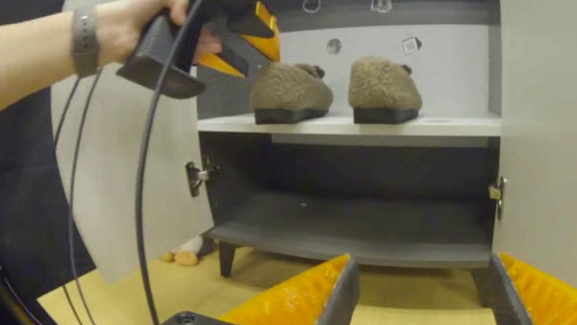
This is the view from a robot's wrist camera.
Q: What is the depth separation between point <278, 230> and point <244, 162>, the farther of the two?
A: Roughly 0.144m.
Q: How far does point <310, 72> lie from the point of view of this shot?
A: Roughly 0.462m.
Q: I'm trying to figure out how much farther back point <288, 62> is than point <394, 239>. Any idea?
A: Roughly 0.283m.
Q: What's the depth of point <225, 290> in this frame?
A: Roughly 0.532m.
Q: From where this photo was taken, how far away is point <374, 275>?
A: Roughly 0.527m.
Q: Between point <288, 62> and point <374, 275>, what's the distance?
A: Roughly 0.542m.
Q: distance from point <310, 72> to point <225, 290>?
A: Roughly 0.441m.
